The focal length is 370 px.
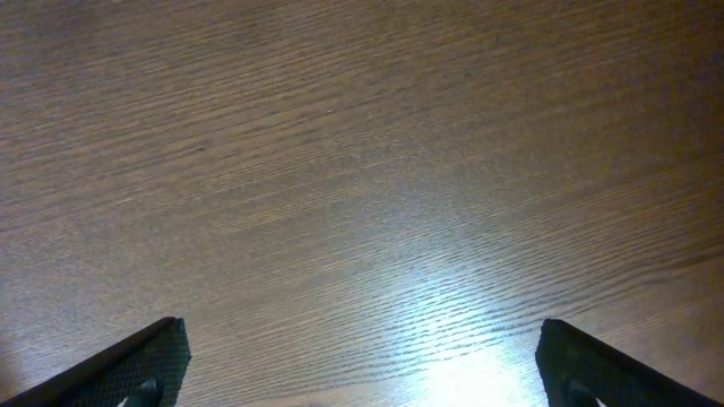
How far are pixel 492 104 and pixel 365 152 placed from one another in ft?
0.271

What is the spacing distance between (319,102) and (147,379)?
6.28 inches

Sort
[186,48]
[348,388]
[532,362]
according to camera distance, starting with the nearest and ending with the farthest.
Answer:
[186,48] < [348,388] < [532,362]

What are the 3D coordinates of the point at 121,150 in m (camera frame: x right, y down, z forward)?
(-0.127, -0.027, 0.194)

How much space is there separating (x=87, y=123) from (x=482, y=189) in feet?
0.742

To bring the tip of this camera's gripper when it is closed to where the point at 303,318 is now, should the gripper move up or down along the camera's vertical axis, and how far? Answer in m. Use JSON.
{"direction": "down", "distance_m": 0.039}

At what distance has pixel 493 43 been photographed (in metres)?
0.213

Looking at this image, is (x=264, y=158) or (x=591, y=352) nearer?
(x=591, y=352)

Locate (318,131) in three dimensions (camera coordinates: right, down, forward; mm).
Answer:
(-23, -40, 209)

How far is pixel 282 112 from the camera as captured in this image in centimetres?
20.3

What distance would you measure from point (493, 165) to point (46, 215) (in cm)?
25.7

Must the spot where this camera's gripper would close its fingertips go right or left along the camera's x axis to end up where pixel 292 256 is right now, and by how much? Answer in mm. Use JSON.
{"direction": "left", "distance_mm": 40}

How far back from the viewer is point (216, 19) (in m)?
0.188

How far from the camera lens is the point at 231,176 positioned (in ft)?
0.677

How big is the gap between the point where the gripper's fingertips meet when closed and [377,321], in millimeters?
154

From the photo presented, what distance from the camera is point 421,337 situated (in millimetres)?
250

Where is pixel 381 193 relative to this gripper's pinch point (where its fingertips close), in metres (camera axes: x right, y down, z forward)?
(0.014, -0.040, 0.128)

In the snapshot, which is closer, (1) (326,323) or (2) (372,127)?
(2) (372,127)

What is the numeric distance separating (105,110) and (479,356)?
0.279 meters

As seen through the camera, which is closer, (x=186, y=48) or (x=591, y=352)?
(x=591, y=352)

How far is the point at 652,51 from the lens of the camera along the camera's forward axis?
231mm

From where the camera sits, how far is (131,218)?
7.98 inches

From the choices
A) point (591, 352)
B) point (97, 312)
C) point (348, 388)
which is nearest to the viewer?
point (591, 352)

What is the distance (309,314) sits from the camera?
0.233 m

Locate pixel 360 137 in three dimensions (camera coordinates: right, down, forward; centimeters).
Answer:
(0.1, -3.7, 21.3)

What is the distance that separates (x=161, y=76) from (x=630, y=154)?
29.3cm

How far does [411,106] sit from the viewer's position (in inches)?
8.41
